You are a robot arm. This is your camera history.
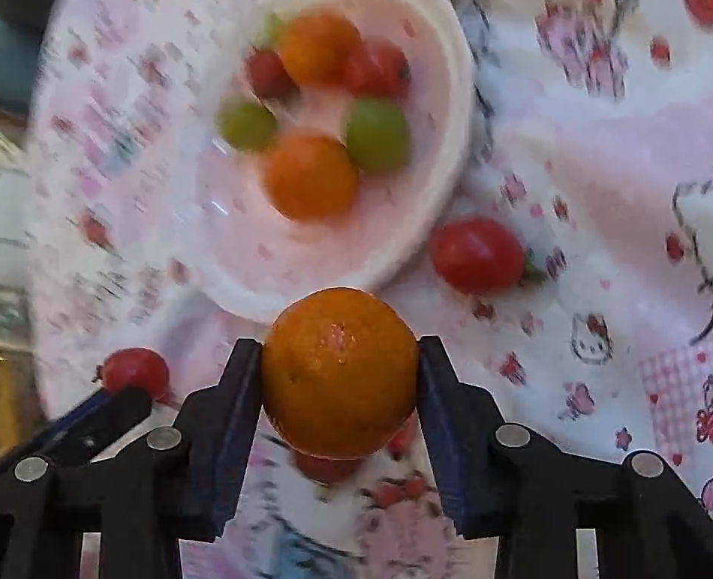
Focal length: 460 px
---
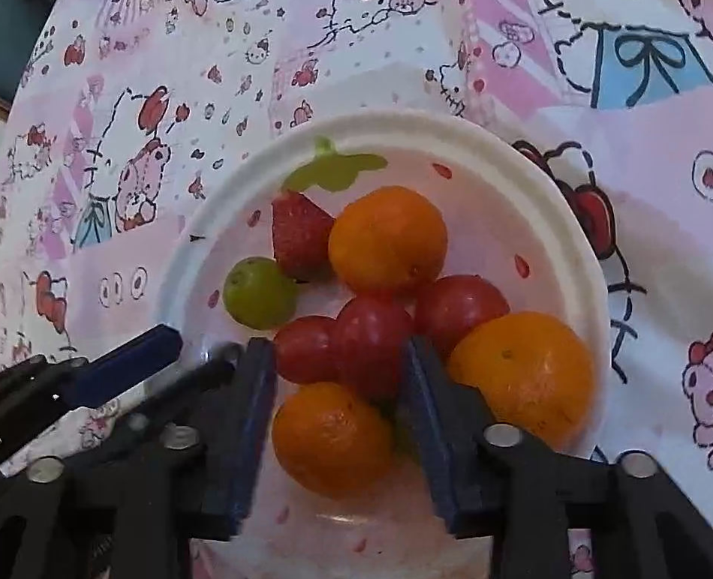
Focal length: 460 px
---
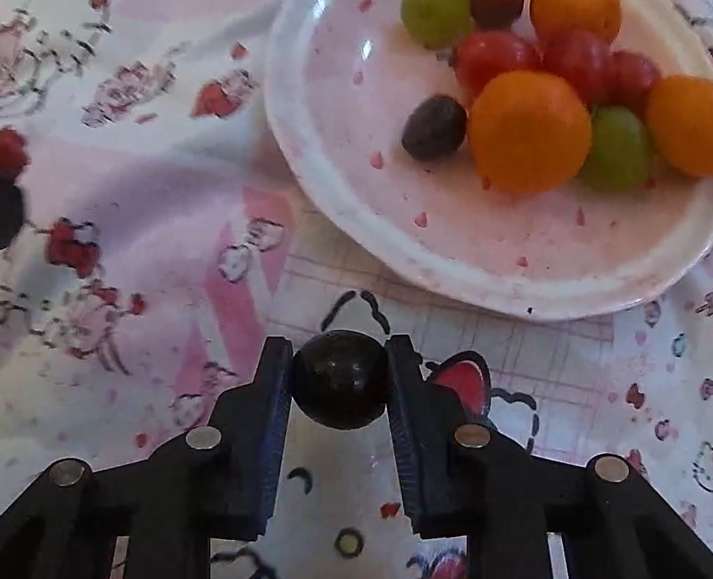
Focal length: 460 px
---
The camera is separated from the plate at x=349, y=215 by fourteen centimetres.
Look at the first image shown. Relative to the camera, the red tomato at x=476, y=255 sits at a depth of fifteen centimetres.
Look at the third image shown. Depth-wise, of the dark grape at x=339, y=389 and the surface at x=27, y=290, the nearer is the dark grape at x=339, y=389.
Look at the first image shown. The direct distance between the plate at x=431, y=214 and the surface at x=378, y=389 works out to eight centimetres.
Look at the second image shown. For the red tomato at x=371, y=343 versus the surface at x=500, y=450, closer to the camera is the surface at x=500, y=450.
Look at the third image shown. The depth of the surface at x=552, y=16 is fifteen centimetres.
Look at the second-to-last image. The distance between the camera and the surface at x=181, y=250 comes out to twenty-two centimetres.
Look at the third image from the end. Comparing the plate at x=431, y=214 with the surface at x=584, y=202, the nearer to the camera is the surface at x=584, y=202.
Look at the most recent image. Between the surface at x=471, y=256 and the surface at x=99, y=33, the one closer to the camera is the surface at x=471, y=256.
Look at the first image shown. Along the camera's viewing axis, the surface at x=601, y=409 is thirteen centimetres out.
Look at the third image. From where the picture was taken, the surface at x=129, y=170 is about sixteen centimetres away.
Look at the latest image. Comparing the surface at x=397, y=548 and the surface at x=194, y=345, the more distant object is the surface at x=194, y=345.
